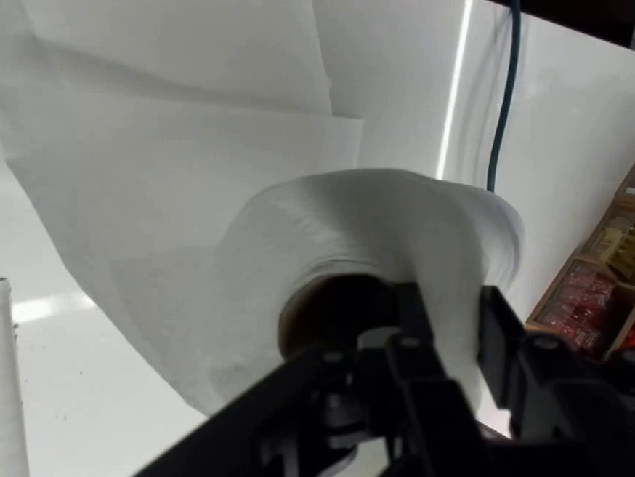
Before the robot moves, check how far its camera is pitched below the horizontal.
Approx. 43°

